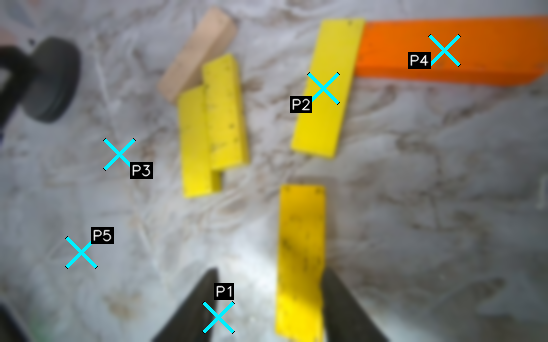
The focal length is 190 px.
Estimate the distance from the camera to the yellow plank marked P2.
13.1 cm
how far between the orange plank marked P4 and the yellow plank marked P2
6.9 cm
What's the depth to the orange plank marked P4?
11.1 cm
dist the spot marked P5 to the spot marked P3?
11.5 cm
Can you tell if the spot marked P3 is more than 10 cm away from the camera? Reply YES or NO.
YES
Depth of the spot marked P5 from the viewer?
21.8 cm
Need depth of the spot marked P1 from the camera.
15.3 cm
